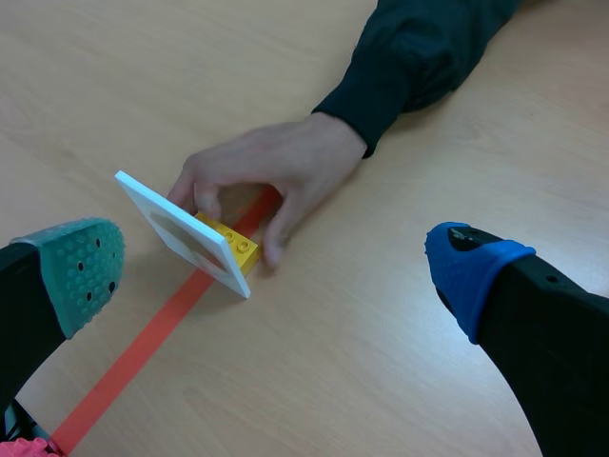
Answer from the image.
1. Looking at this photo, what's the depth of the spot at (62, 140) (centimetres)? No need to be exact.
40 centimeters or so.
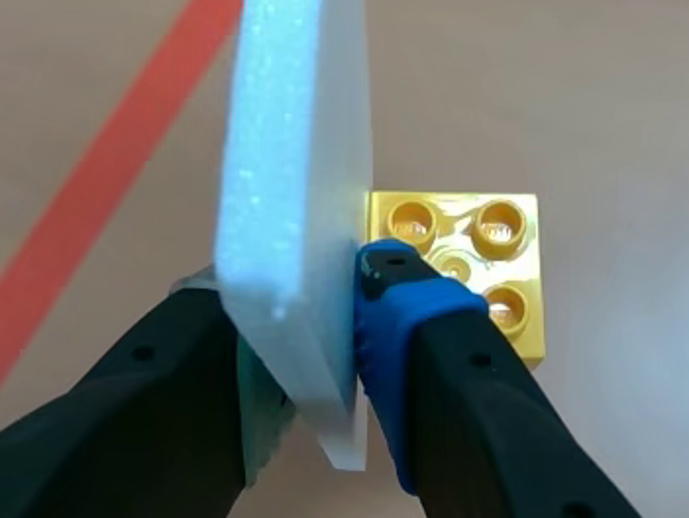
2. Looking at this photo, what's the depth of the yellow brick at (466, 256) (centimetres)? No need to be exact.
14 centimeters or so.
